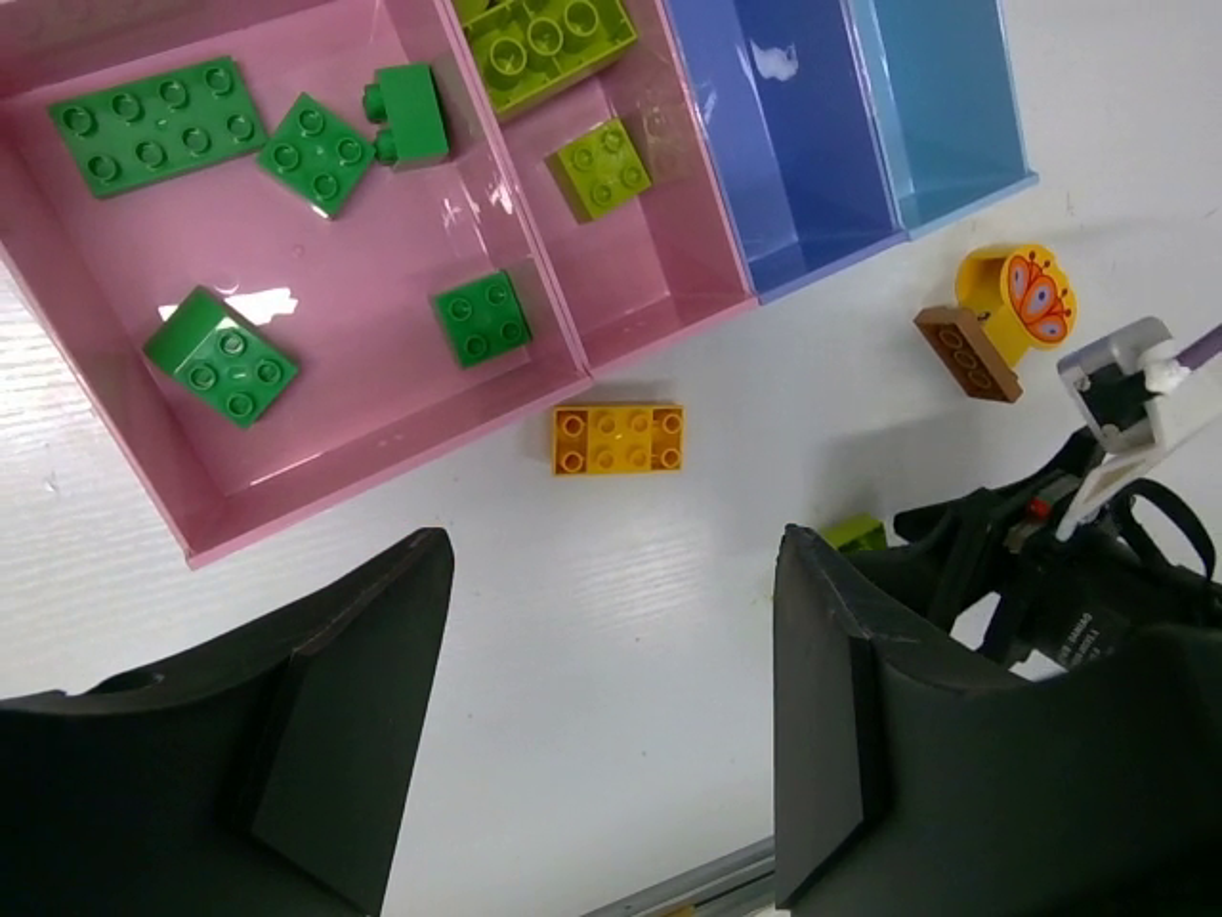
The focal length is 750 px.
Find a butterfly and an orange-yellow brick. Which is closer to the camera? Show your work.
Butterfly: pixel (1022, 297), depth ≈ 39.2 cm
Orange-yellow brick: pixel (617, 438), depth ≈ 34.4 cm
Depths: 34.4 < 39.2
Closer to the camera: orange-yellow brick
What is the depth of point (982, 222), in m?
0.41
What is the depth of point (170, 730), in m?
0.06
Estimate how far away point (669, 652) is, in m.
0.40
